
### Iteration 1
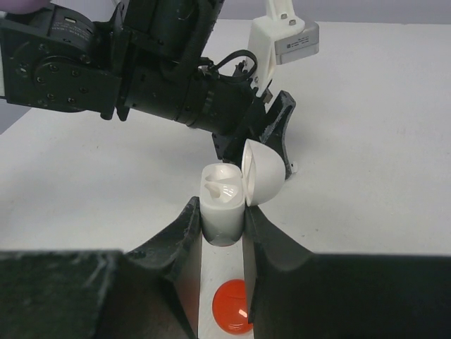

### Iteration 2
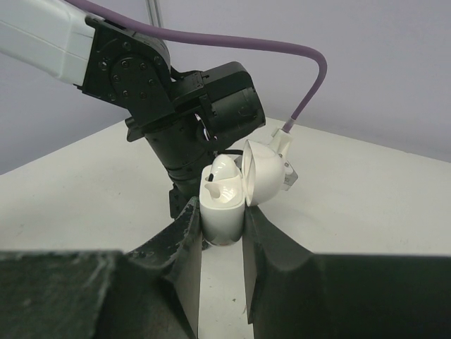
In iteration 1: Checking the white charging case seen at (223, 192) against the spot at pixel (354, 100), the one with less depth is the white charging case seen at (223, 192).
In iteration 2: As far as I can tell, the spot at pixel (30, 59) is 204 millimetres from the camera.
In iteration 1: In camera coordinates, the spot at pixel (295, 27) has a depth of 225 millimetres.
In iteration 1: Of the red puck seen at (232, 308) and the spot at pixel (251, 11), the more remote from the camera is the spot at pixel (251, 11).
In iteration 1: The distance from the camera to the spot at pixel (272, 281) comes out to 59 millimetres.
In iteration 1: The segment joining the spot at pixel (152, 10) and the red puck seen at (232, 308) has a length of 259 millimetres.
